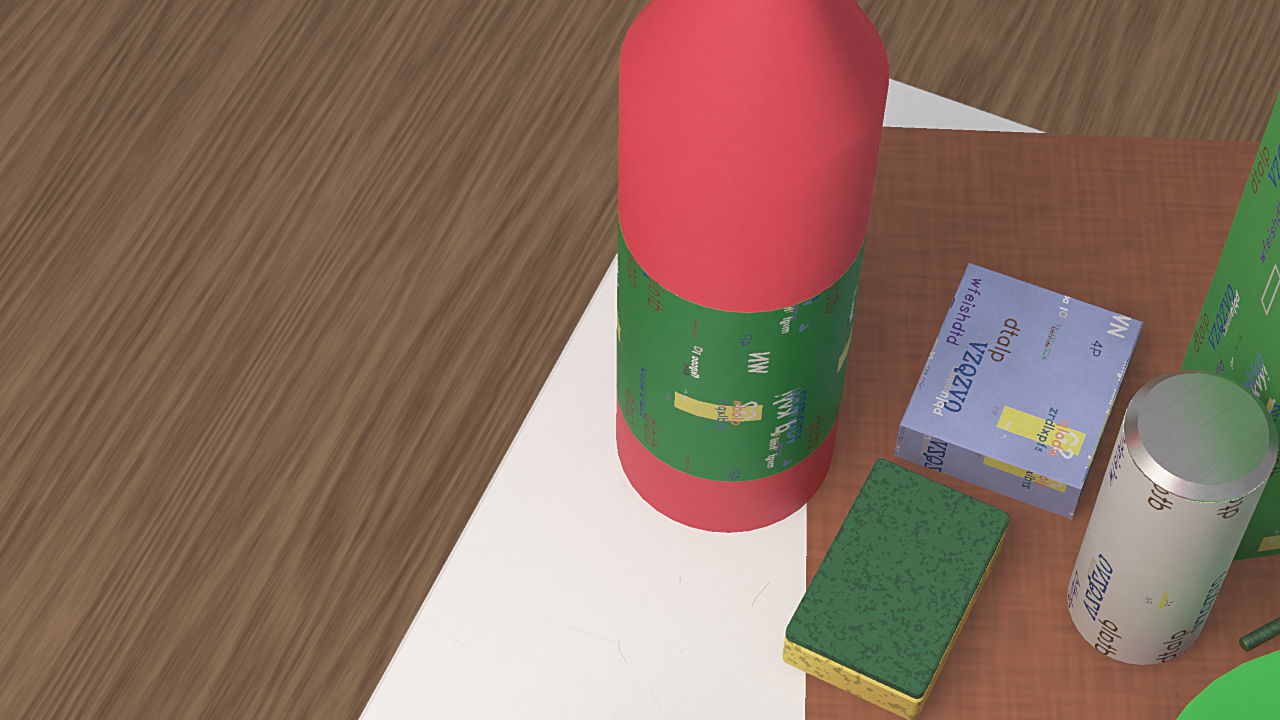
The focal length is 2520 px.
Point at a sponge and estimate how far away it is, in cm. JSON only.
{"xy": [895, 588], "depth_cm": 95.0}
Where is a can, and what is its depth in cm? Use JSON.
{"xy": [1170, 515], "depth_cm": 86.5}
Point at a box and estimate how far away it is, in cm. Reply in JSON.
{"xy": [1018, 390], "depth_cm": 100.0}
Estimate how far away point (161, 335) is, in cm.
196.7
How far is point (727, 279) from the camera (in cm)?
84.6
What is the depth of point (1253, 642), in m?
0.962
